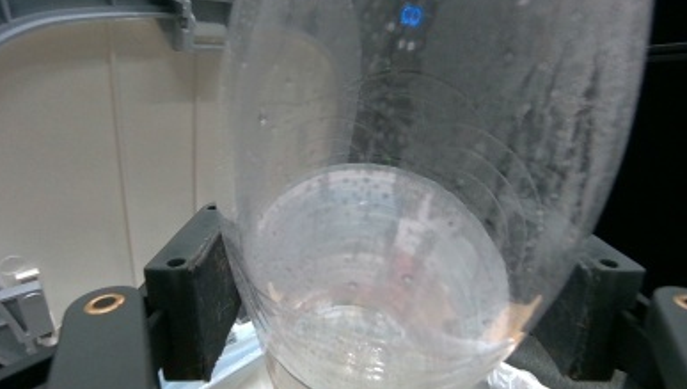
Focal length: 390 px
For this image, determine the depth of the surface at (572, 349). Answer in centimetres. 7.8
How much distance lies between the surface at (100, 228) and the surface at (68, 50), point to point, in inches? 3.1
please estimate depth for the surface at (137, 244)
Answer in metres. 0.190
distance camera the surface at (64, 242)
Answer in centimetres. 16.4
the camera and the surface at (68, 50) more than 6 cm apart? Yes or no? yes
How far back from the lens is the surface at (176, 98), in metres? 0.172
